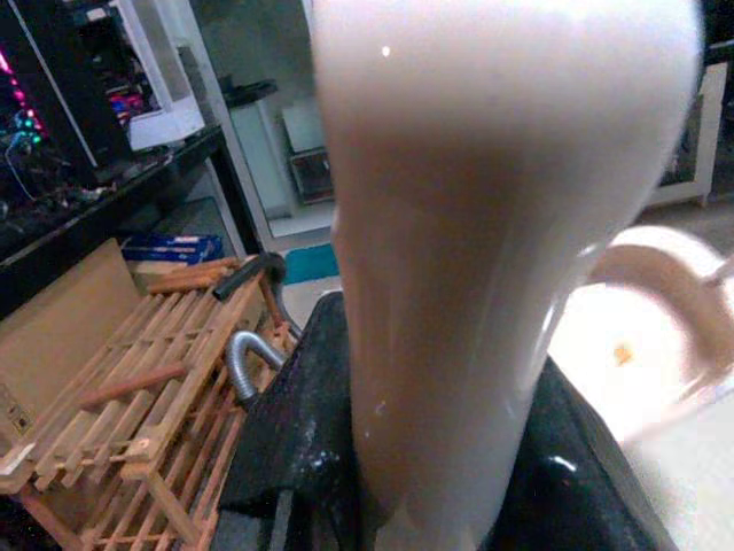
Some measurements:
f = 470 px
Q1. Estimate how far from the lens the point at (179, 519) is.
A: 636 mm
B: 362 mm
A1. A

Q2. Tell me how far it is between the point at (78, 366) and the point at (621, 394).
A: 1599 mm
B: 862 mm
A2. B

Q3. Is it the case that the point at (643, 331) lies farther from the camera than the point at (88, 295)?
A: Yes
B: No
A3. B

Q4. Quick one: depth of the point at (78, 366)?
A: 527 mm
B: 816 mm
C: 1264 mm
A4. B

Q5. The point at (117, 168) is how far from the camera?
A: 626 mm
B: 1011 mm
C: 1630 mm
D: 388 mm
A5. B

Q6. Depth of the point at (621, 394) from the viewer?
A: 588 mm
B: 2841 mm
C: 267 mm
D: 1292 mm
A6. A

Q7. what is distance of the point at (91, 396) to the camera
A: 699 mm
B: 1256 mm
A7. A

